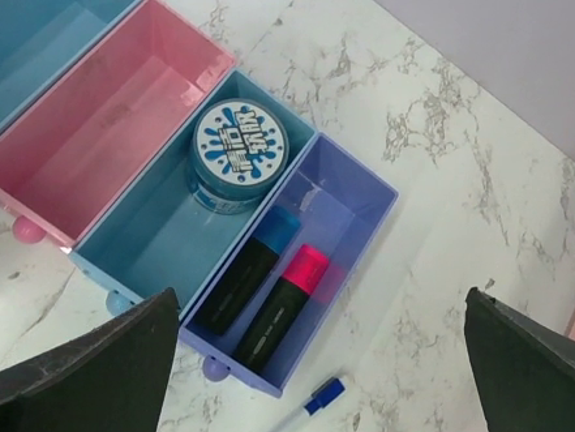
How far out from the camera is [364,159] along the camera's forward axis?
0.45m

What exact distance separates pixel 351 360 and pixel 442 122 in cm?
24.3

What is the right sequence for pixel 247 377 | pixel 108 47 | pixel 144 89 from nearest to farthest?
pixel 247 377
pixel 108 47
pixel 144 89

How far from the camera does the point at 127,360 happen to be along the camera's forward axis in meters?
0.11

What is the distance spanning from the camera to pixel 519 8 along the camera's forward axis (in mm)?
419

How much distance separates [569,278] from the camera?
477mm

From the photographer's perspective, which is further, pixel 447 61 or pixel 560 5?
pixel 447 61

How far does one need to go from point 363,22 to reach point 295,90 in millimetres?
107

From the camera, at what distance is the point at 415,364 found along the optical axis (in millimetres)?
415

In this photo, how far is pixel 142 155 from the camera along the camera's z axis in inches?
15.69

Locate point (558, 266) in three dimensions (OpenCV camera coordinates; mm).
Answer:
(266, 50, 477)

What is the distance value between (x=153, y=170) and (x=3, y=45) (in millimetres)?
153

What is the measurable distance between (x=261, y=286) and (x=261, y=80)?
17.8cm

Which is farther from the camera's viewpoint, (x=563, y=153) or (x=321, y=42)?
(x=563, y=153)

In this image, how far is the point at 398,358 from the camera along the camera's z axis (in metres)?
0.41

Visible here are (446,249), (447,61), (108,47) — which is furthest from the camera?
(447,61)

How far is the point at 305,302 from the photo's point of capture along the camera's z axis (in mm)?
390

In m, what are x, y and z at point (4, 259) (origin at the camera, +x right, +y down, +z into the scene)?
(-0.192, 0.030, 0.360)

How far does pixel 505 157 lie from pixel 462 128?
0.176 ft

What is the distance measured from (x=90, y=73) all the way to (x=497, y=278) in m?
0.37

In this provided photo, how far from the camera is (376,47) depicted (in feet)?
1.59

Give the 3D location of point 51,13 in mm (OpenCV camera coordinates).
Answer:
(-178, -153, 403)

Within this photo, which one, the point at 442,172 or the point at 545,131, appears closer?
the point at 442,172
